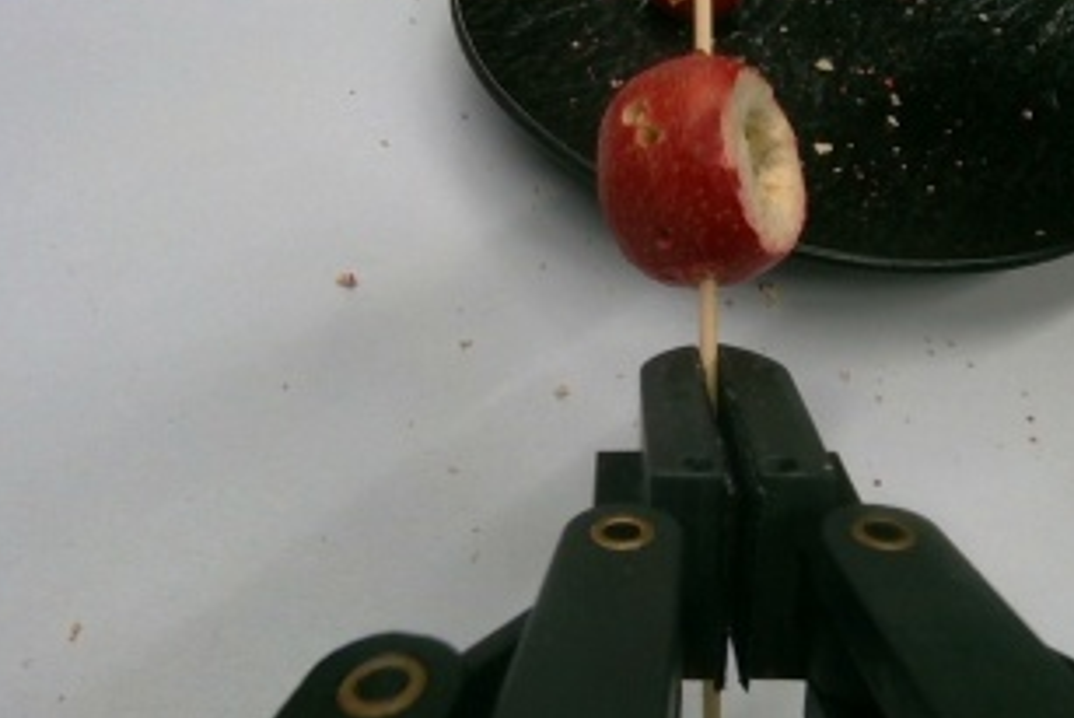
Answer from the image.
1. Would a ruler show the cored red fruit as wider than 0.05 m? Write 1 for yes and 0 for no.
0
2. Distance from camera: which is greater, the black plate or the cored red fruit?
The black plate
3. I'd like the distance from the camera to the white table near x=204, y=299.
0.166 m
